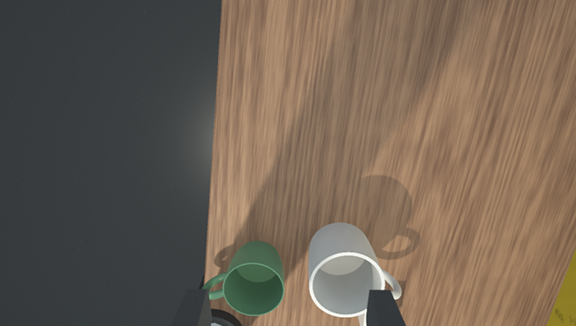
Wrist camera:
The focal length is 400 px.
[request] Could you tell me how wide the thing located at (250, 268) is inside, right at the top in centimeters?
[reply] 7.3 centimeters
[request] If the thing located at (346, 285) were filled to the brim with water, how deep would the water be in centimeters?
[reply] 7.9 centimeters
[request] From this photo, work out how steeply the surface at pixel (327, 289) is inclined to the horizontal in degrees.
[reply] 88°
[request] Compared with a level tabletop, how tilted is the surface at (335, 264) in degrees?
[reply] 0°
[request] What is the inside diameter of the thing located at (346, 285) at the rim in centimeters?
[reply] 8.1 centimeters
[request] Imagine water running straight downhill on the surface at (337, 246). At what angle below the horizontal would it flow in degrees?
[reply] 90°
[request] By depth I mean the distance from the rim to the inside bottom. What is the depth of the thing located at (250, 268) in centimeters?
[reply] 6.2 centimeters
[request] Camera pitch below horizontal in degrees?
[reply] 72°
